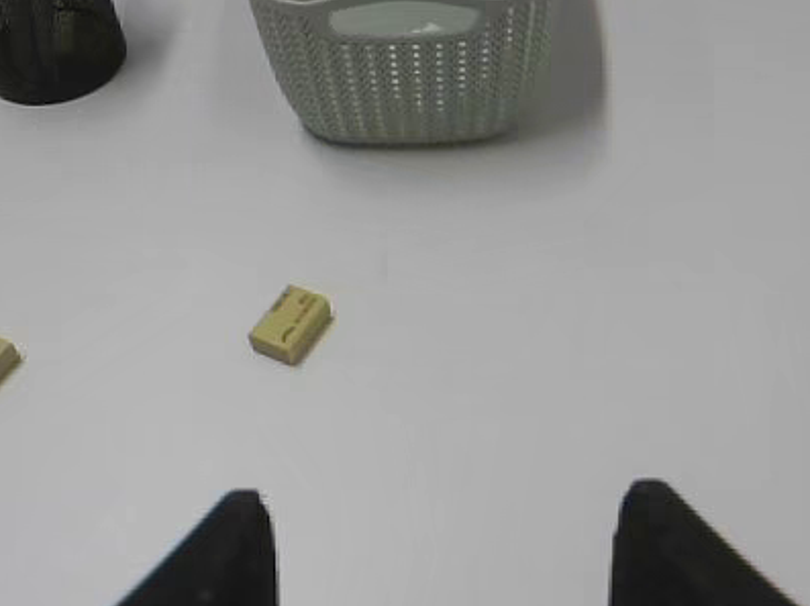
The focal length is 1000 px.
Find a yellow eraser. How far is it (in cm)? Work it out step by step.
Location: (296, 319)
Edges: (270, 355), (314, 294)
Span in the image = sqrt((314 - 270)^2 + (355 - 294)^2) = 75 px
Actual span ≈ 3.3 cm
Distance = focal length * actual span / span in the image = 1000 * 3.3 / 75 = 44.0 cm
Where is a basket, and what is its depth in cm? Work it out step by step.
Location: (405, 13)
Edges: (258, 23), (549, 23)
Span in the image = 549 - 258 = 291 px
Actual span ≈ 12.8 cm
Distance = focal length * actual span / span in the image = 1000 * 12.8 / 291 = 44.0 cm
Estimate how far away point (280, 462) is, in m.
0.38
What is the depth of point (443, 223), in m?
0.46
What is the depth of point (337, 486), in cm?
37.5
